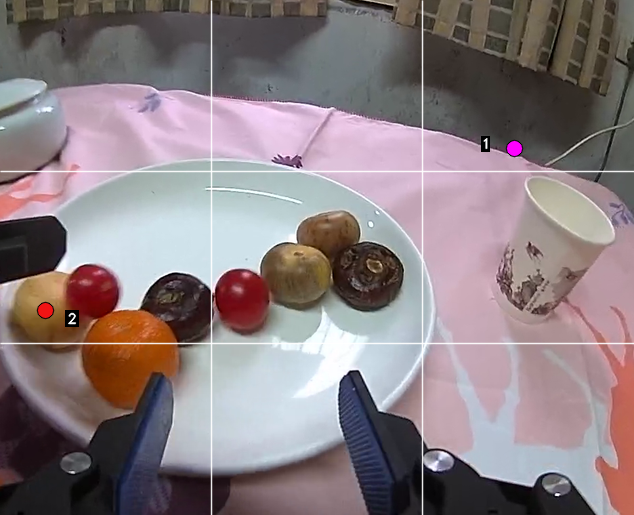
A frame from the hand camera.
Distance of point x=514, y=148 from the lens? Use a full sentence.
The distance from the camera to point x=514, y=148 is 90.2 centimetres.
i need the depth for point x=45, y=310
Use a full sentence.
From the viewpoint of this photo, point x=45, y=310 is 17.5 centimetres away.
